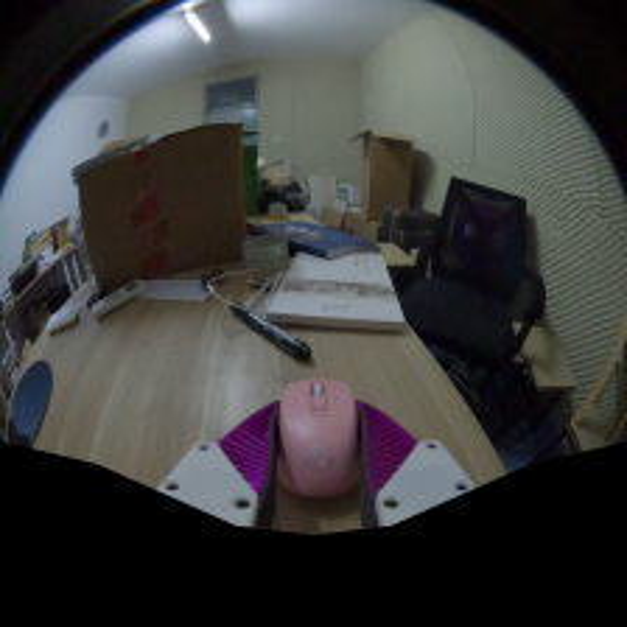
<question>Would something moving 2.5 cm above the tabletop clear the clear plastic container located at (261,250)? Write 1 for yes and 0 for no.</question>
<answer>0</answer>
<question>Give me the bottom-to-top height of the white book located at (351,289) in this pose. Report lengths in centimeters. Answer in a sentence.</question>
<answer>It's 1.9 cm tall.</answer>
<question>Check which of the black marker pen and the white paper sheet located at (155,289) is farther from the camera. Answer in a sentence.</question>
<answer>The white paper sheet is the farther one.</answer>
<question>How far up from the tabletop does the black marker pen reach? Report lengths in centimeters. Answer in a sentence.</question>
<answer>It's 1.6 cm tall.</answer>
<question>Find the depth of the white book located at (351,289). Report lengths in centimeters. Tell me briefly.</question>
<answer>Somewhere near 36.2 cm.</answer>
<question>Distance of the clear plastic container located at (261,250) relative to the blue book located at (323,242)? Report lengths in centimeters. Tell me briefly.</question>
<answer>~14.6 cm</answer>
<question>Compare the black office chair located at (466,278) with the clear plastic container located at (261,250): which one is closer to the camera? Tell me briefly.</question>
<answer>The clear plastic container, it seems.</answer>
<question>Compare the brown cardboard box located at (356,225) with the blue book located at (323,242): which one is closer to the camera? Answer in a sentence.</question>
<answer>The blue book is closer to the camera.</answer>
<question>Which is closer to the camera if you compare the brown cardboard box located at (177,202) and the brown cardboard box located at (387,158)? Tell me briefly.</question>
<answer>The brown cardboard box located at (177,202), I think.</answer>
